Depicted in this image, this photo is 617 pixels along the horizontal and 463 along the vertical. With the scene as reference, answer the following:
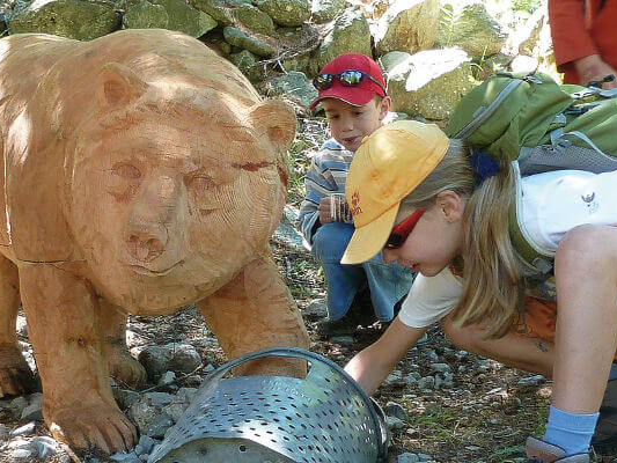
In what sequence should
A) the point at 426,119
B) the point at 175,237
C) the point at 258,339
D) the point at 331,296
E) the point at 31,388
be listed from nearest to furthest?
the point at 175,237
the point at 258,339
the point at 31,388
the point at 331,296
the point at 426,119

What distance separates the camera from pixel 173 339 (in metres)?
4.39

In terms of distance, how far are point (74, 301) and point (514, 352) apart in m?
1.64

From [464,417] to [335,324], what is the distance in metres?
1.21

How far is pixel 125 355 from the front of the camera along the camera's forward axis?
378cm

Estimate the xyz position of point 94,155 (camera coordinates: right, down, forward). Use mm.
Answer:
(-660, -234, 2560)

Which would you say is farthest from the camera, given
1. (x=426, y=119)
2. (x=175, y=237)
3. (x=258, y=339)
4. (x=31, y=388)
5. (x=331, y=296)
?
(x=426, y=119)

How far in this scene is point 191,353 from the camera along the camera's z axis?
3.91 m

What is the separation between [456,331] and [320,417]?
0.88 meters

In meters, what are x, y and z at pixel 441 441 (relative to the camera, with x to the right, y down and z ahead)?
(0.50, 0.78, 3.14)

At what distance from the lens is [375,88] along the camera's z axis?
14.7 ft

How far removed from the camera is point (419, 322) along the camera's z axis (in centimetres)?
313

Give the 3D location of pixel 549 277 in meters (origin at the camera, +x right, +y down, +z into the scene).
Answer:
(0.81, 0.15, 2.85)

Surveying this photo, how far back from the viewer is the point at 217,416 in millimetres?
2450

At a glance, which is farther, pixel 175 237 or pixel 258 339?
pixel 258 339

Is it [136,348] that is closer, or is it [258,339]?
[258,339]

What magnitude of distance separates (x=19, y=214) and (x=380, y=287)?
200 cm

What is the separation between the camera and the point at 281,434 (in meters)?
2.36

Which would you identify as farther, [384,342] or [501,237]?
[384,342]

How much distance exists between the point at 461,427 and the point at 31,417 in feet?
5.62

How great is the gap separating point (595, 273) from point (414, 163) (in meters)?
0.63

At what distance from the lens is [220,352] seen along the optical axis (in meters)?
4.17

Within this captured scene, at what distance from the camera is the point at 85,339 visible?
307 centimetres
